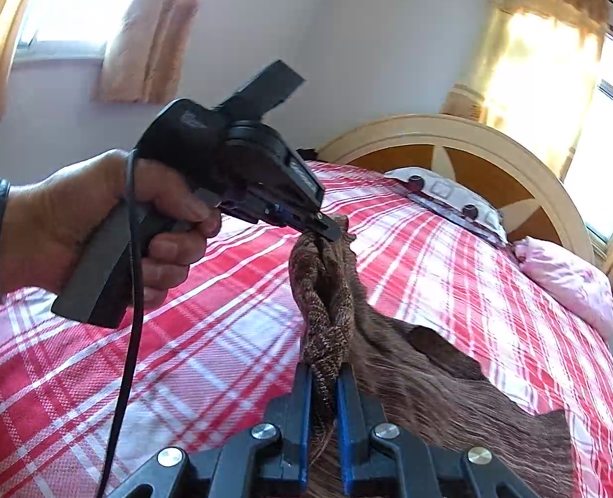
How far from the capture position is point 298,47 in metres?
1.846

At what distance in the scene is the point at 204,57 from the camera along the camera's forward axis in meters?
1.323

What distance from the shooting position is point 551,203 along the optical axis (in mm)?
1225

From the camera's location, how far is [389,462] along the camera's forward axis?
61 millimetres

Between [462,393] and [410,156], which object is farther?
[410,156]

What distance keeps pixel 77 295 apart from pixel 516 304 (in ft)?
2.663

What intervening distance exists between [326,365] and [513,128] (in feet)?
5.882

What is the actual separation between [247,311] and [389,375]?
15.8 centimetres

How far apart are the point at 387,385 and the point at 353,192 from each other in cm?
85.5

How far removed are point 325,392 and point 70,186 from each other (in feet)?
0.536

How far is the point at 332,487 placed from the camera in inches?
5.79

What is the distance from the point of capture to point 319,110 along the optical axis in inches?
74.54

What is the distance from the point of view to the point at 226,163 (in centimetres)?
15.8

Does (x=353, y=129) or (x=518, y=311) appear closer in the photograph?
(x=518, y=311)

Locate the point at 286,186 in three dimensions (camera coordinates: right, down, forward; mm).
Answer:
(-13, -39, 184)

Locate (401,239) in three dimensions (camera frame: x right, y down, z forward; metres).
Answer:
(0.233, -0.027, 0.727)

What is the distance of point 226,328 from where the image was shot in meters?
0.279

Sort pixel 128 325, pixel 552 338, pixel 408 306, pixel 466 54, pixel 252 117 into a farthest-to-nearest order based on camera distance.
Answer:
pixel 466 54
pixel 552 338
pixel 408 306
pixel 128 325
pixel 252 117

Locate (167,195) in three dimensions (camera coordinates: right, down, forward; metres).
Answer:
(-0.072, -0.030, 0.146)

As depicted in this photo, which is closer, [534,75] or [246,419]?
[246,419]

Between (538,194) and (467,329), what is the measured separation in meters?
1.364

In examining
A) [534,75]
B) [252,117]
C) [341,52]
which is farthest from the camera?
[341,52]

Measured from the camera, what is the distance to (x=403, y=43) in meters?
1.520
